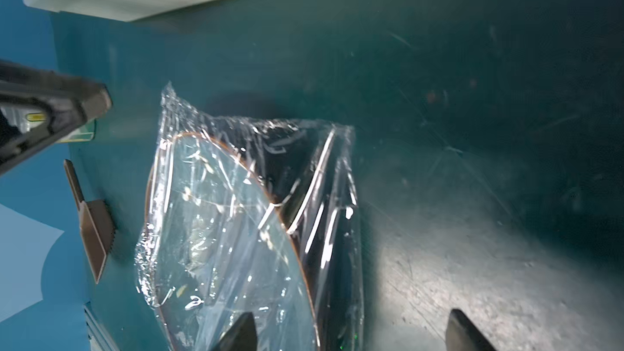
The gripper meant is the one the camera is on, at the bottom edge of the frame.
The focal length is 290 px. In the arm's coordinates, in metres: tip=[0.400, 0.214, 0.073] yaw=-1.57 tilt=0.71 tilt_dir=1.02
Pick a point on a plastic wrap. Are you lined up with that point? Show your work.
Plastic wrap: pixel (250, 236)
Where the gripper would land, going straight down: (418, 272)
Error right in the image ≈ -0.088 m
Error up in the image ≈ 0.009 m
Image right, in the arm's axes = (cos(yaw), sin(yaw)) = (cos(-1.57), sin(-1.57)) = (0.001, -1.000)
Image up, in the arm's axes = (-sin(yaw), cos(yaw)) = (1.000, 0.001)
Move = error right × image right + error up × image up = -0.088 × (0.001, -1.000) + 0.009 × (1.000, 0.001) = (0.009, 0.088) m
Goal = tip + move = (0.400, 0.214) + (0.009, 0.088) = (0.409, 0.302) m
Length of the move = √(0.009² + 0.088²) = 0.088 m
Lined up (within 0.02 m)? 0.088 ≥ 0.02, so no
